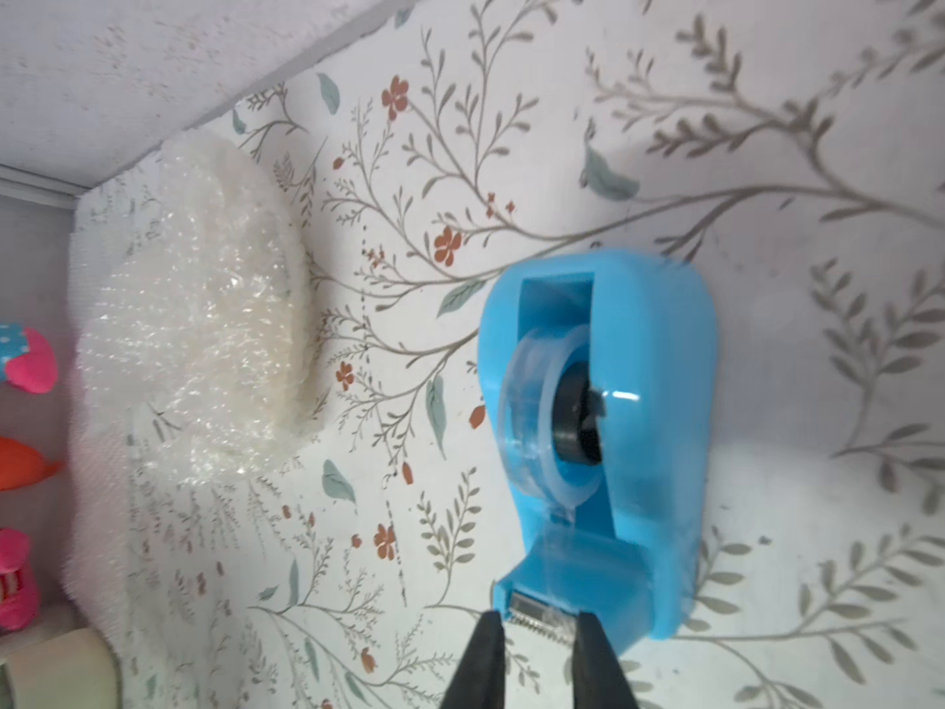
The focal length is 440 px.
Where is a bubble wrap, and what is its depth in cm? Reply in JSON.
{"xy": [197, 334], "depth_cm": 22.3}
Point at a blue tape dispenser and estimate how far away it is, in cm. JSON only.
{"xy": [598, 353], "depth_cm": 10.1}
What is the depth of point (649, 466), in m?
0.103
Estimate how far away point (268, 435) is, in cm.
21.7
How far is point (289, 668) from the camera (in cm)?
26.9
